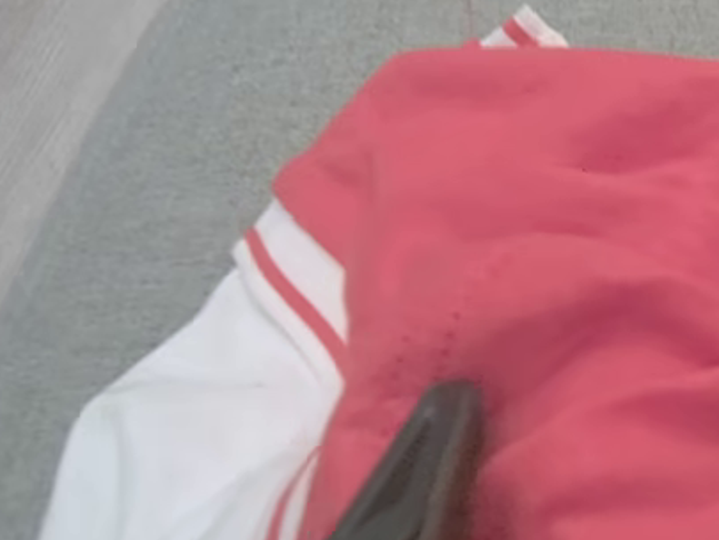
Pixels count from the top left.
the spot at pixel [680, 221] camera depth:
5.2 in
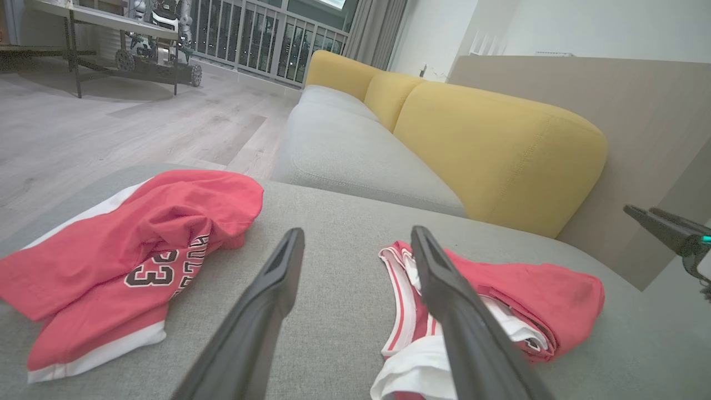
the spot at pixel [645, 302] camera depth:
19.9 in
